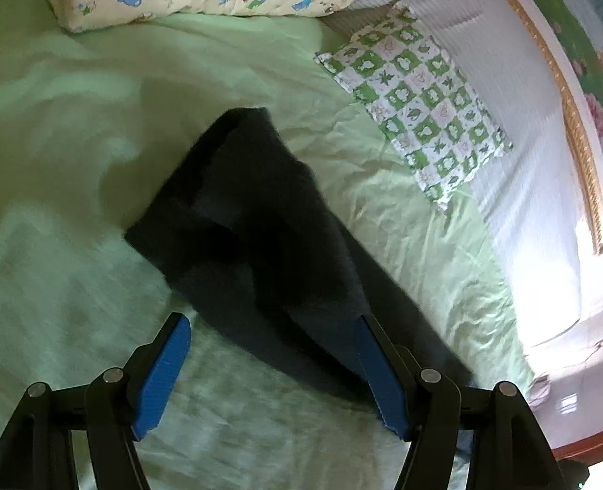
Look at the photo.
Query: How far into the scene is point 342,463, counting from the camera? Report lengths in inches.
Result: approximately 7.2 in
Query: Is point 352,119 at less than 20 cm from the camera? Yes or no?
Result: no
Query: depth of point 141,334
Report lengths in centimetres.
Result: approximately 12.7 cm
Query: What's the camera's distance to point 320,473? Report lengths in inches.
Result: approximately 6.5 in
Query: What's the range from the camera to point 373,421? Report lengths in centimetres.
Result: approximately 22.8 cm
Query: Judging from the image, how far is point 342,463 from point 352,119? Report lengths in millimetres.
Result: approximately 418 mm
